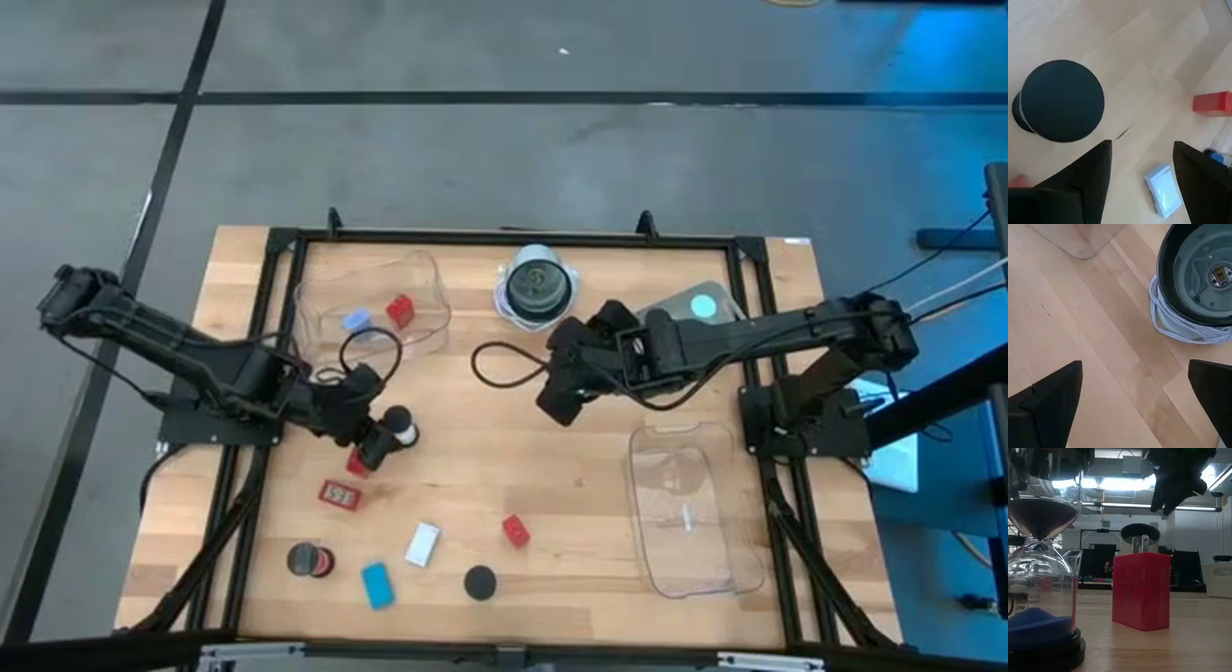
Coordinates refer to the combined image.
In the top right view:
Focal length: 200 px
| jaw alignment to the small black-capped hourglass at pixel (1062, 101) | Left by 43 millimetres, then up by 24 millimetres. |
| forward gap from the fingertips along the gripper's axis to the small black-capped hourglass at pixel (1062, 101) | 9 millimetres. |
